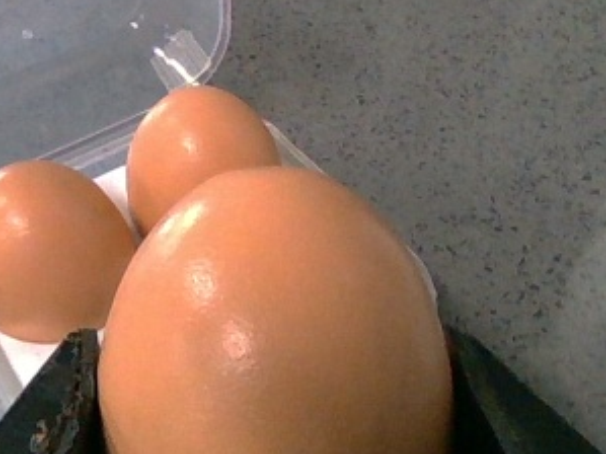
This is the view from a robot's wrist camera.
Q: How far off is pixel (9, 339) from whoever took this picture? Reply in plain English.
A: It's about 18.6 centimeters away.
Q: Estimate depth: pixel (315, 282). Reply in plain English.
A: Its depth is about 8.3 centimeters.
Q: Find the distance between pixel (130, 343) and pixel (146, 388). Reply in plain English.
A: Around 0.5 centimeters, point to point.
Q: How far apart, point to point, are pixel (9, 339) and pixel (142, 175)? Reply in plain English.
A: 5.1 centimeters
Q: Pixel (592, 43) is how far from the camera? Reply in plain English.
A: Roughly 33.4 centimeters.
